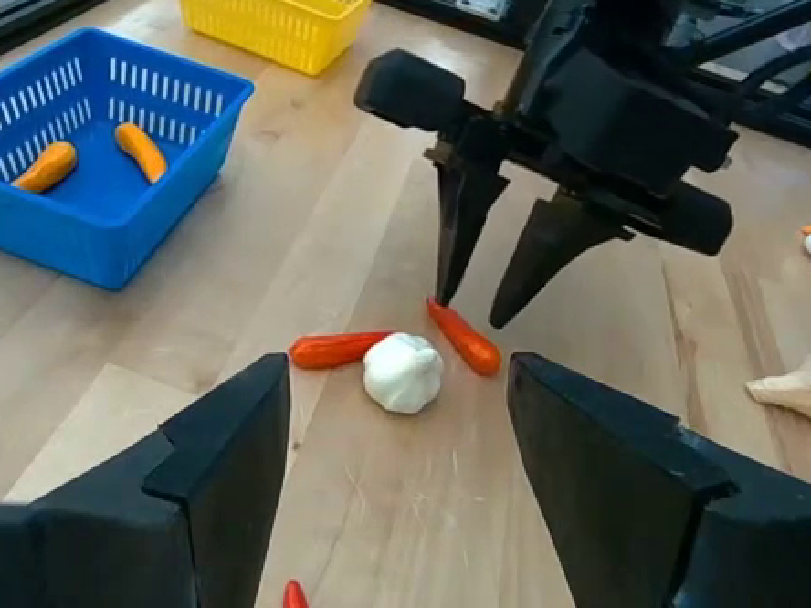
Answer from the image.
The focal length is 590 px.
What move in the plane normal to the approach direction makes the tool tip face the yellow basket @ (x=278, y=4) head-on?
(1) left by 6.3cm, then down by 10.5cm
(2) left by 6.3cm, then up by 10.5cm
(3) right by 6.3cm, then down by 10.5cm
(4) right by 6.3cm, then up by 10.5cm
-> 2
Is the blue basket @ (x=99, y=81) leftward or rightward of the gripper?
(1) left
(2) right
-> 1
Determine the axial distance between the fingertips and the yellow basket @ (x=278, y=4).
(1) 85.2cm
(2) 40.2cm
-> 2
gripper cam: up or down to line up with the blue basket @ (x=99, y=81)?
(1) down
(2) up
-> 2
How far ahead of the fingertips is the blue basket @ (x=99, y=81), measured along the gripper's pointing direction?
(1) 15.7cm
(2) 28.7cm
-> 2
